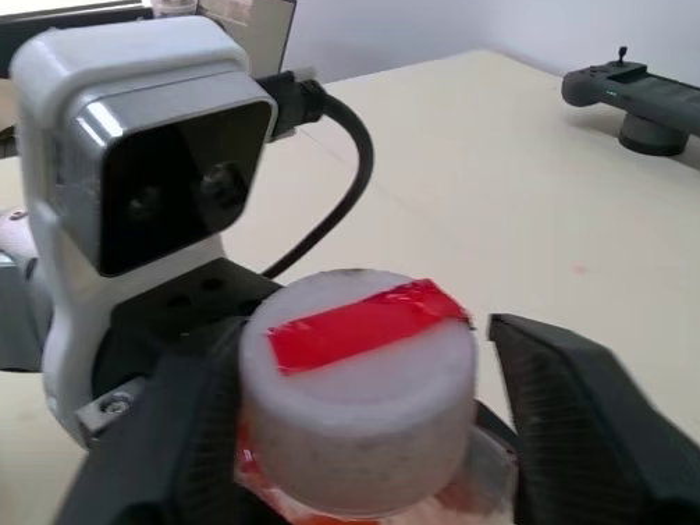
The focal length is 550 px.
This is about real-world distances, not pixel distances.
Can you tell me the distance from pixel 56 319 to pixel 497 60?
31.24 inches

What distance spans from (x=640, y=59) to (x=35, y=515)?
0.739 m

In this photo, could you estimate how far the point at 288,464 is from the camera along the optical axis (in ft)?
0.280

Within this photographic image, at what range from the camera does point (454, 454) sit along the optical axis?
0.297 feet

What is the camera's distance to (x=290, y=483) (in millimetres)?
88

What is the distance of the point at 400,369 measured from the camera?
0.086 meters

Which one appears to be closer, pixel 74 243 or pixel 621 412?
pixel 621 412

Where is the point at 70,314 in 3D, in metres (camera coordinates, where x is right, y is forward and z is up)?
(-0.067, 0.128, -0.012)

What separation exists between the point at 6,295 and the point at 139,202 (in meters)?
0.101

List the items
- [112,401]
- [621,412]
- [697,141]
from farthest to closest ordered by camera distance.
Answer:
[697,141], [112,401], [621,412]

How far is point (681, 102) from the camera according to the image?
21.44 inches

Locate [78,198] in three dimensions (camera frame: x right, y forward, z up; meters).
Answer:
(-0.053, 0.105, 0.013)

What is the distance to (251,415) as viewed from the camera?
0.087m

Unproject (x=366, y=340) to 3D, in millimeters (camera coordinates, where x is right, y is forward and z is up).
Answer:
(3, 90, -13)

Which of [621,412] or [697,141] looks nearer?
[621,412]

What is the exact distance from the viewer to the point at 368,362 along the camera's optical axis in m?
0.087

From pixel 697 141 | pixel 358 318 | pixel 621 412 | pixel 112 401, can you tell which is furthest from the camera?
pixel 697 141

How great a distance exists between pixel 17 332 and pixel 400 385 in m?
0.158

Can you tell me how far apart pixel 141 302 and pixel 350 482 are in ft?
0.253

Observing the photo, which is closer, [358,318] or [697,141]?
[358,318]

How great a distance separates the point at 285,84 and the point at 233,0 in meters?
1.001

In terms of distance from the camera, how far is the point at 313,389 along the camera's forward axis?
83 millimetres

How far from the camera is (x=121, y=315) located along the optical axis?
0.131 m
